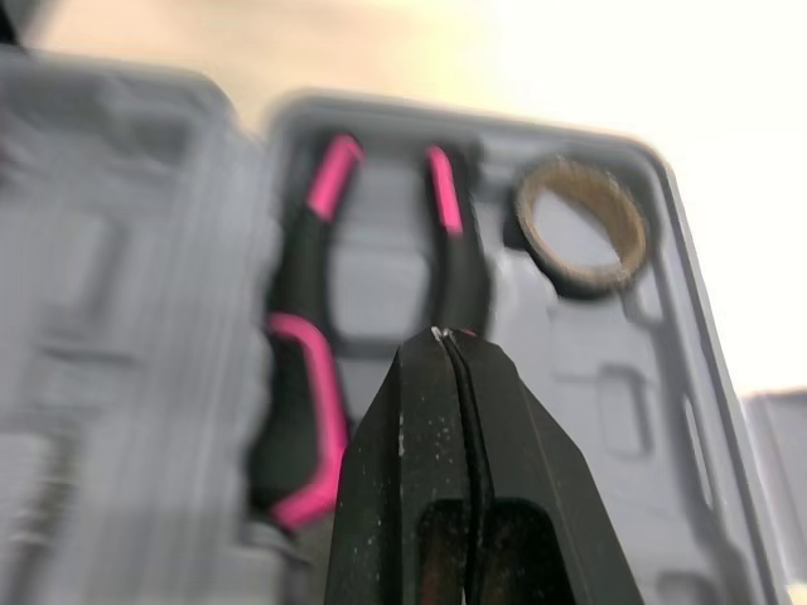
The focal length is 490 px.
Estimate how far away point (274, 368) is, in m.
0.108
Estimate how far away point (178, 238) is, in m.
0.112
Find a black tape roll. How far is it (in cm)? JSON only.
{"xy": [584, 185], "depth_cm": 14.7}
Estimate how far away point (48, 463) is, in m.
0.093
